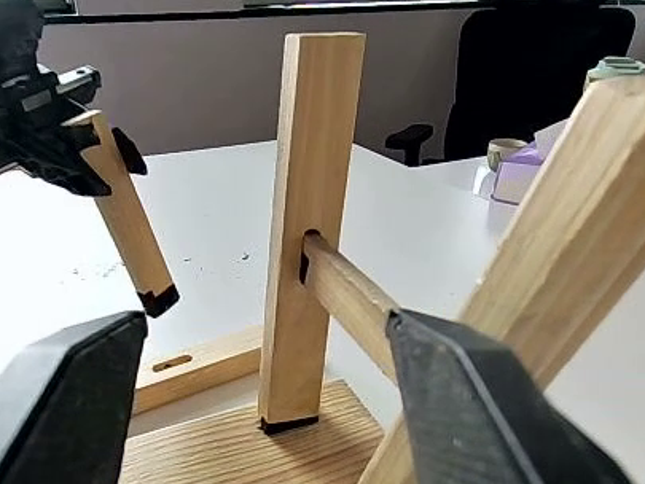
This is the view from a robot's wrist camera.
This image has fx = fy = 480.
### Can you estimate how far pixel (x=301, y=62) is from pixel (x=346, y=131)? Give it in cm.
3.8 cm

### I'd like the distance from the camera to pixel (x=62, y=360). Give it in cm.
7.0 cm

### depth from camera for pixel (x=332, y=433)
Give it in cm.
27.8 cm

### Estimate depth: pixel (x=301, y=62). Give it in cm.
23.0 cm

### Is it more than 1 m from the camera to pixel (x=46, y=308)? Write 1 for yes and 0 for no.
0

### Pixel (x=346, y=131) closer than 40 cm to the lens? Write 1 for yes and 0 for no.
1

